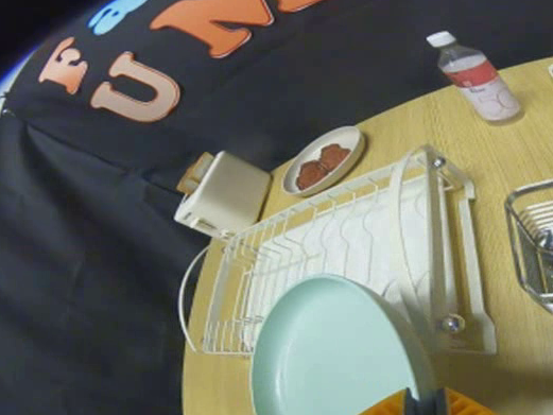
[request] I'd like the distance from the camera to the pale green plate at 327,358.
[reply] Somewhere near 20.0 centimeters.
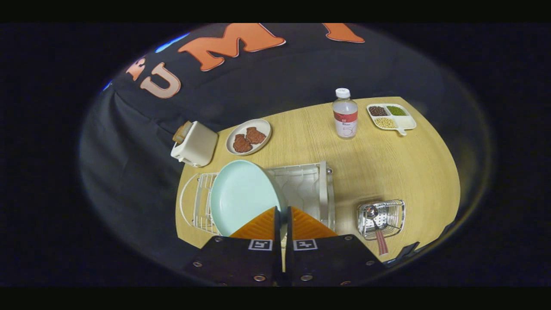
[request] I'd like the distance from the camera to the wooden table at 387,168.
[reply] Somewhere near 28.6 centimeters.
